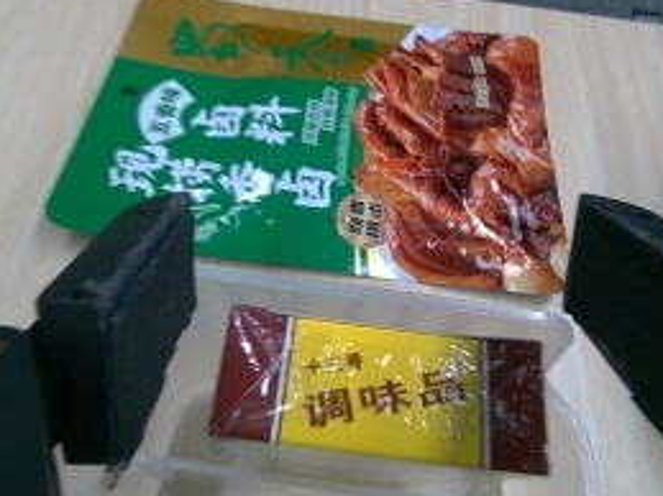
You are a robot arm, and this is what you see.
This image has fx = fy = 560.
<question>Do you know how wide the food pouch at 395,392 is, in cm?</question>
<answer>2.2 cm</answer>
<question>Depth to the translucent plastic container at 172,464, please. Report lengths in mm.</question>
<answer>188 mm</answer>
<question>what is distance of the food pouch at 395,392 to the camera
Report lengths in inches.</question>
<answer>3.9 in</answer>
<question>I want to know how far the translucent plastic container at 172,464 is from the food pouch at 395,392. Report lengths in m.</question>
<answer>0.125 m</answer>
